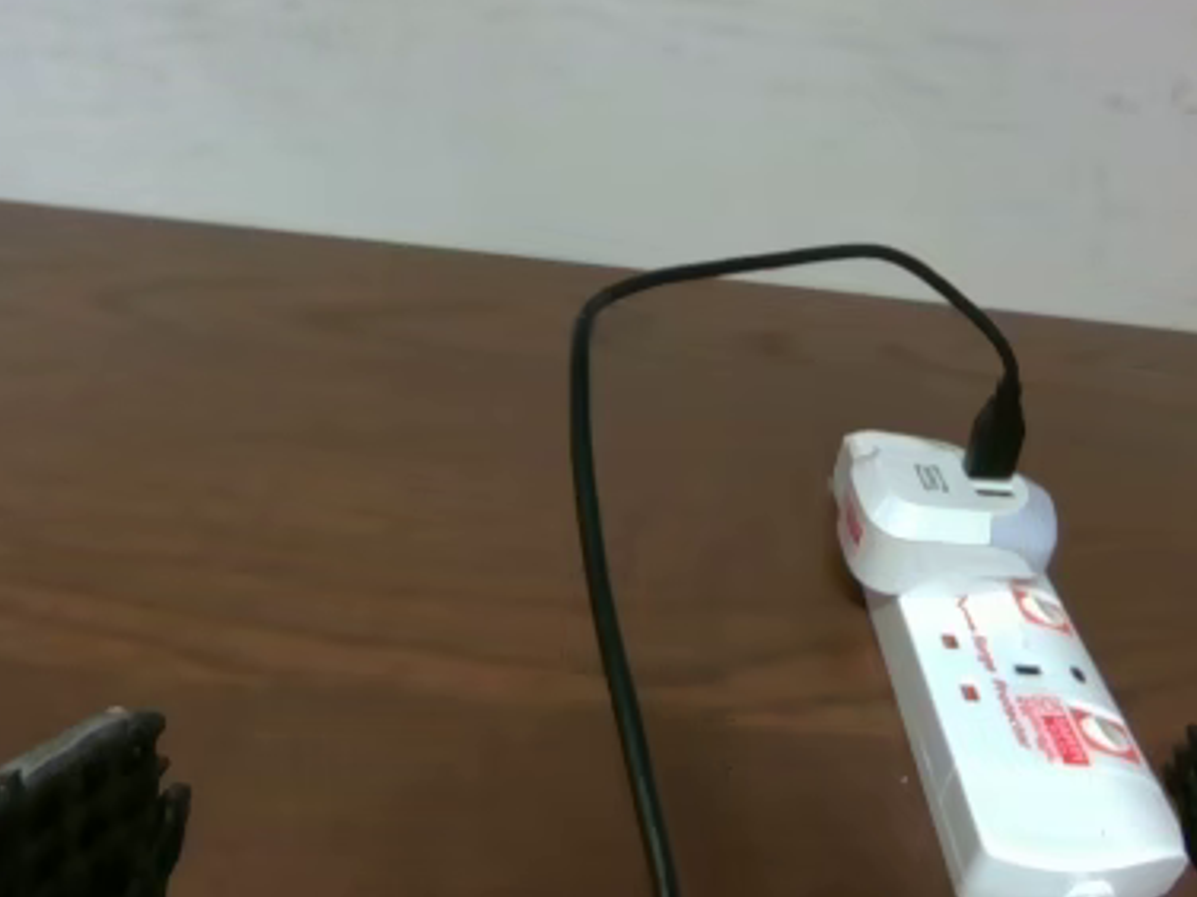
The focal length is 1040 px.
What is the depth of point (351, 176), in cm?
59.2
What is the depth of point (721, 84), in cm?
57.0
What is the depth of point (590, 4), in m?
0.547
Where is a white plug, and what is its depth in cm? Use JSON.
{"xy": [1055, 815], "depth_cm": 27.1}
